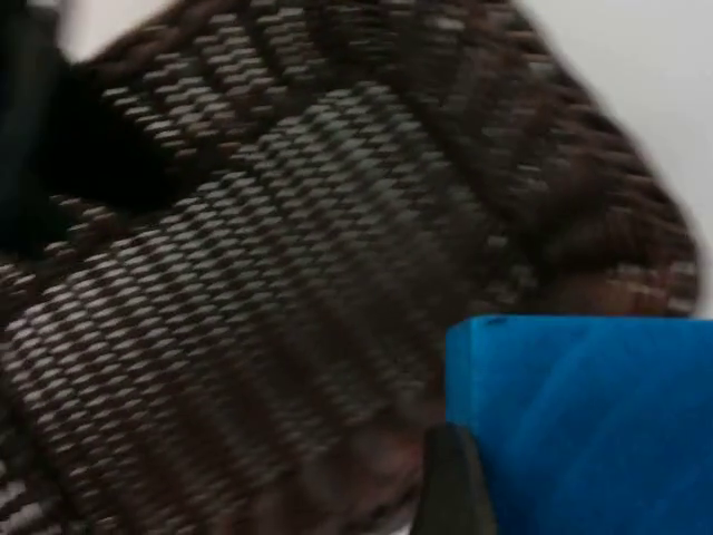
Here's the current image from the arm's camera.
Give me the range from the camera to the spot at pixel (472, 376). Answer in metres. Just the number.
0.117
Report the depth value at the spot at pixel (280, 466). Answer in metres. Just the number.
0.375
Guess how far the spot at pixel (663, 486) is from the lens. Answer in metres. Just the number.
0.110
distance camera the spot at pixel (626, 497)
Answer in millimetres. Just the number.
110
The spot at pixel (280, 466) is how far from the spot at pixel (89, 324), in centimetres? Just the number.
13.7
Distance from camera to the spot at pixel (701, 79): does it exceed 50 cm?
No
